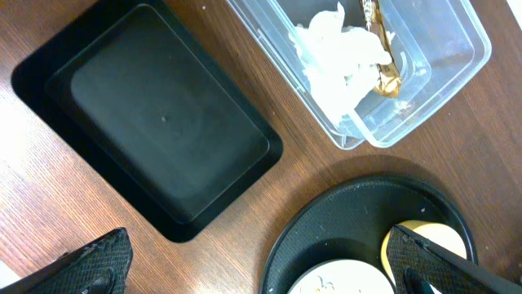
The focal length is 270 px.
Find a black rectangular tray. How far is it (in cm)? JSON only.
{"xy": [122, 82], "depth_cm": 33.3}
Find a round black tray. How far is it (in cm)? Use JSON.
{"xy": [338, 229], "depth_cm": 39.8}
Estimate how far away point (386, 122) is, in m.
0.389
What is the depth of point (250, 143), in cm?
36.8
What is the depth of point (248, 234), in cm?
37.9
